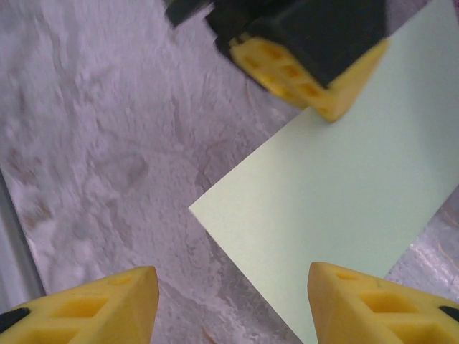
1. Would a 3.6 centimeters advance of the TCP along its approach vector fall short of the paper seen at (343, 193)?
yes
